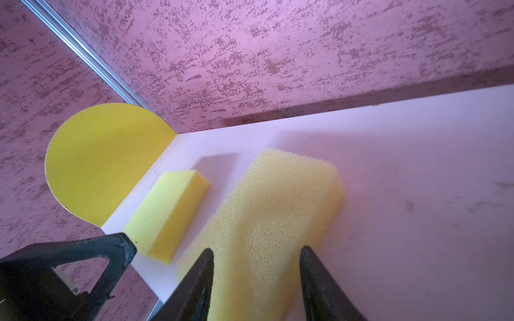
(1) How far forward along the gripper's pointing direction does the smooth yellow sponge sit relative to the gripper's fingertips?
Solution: That'd be 3 inches.
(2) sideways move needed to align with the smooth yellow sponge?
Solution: 3 inches to the left or so.
